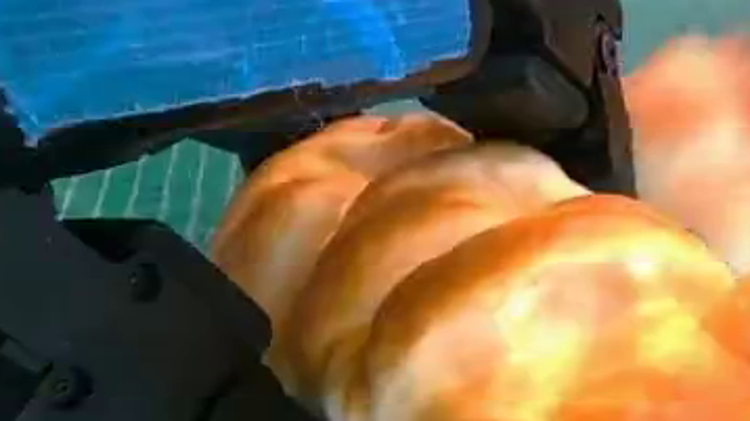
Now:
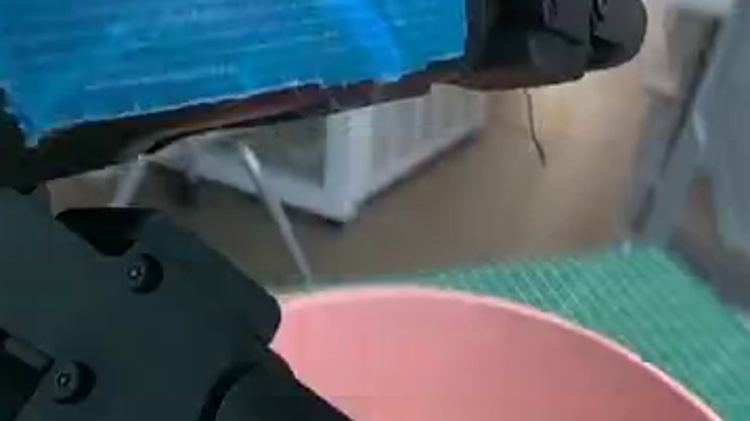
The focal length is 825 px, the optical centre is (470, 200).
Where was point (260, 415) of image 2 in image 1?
on the gripper
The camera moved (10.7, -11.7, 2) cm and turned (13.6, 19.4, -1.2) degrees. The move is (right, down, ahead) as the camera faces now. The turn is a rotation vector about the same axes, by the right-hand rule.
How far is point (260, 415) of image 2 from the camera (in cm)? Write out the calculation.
Same point in image 1: it moves with the camera, so can't triangulate
Depth ≈ 9.0 cm
